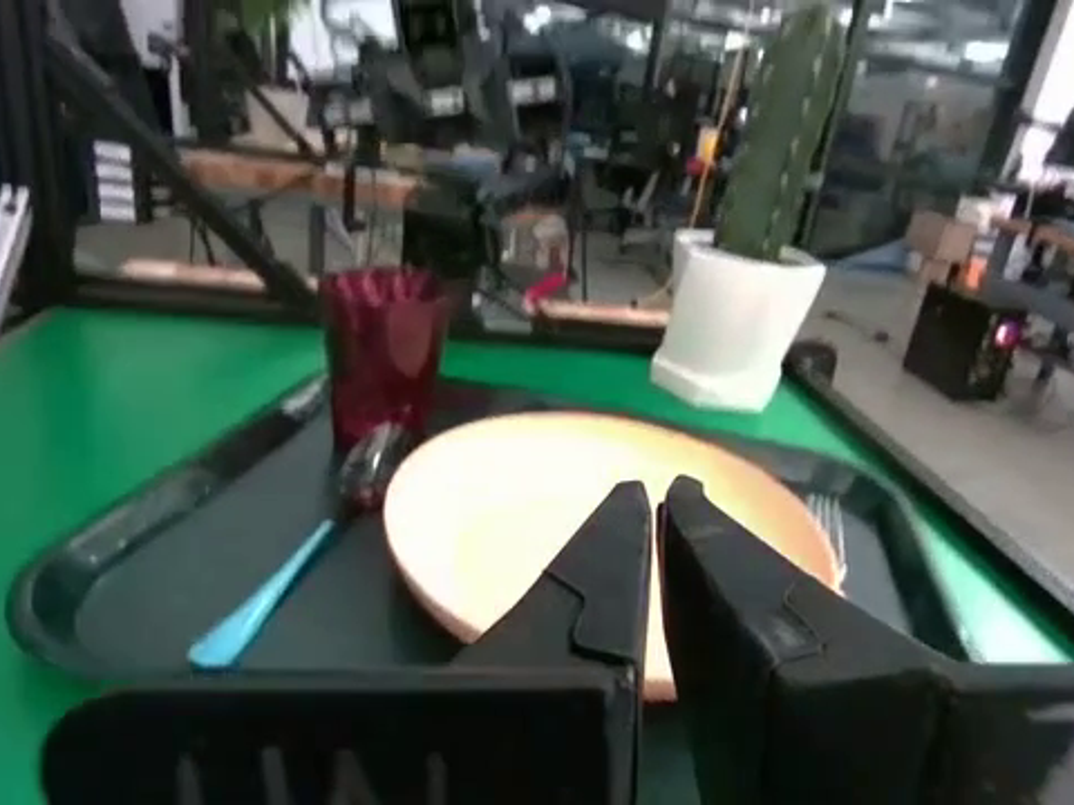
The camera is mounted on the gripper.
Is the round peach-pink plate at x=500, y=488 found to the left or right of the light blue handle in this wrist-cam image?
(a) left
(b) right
b
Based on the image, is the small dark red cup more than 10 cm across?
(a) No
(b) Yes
a
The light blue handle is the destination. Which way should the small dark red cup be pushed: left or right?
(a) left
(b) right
a
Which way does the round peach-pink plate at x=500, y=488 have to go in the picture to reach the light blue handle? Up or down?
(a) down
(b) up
a
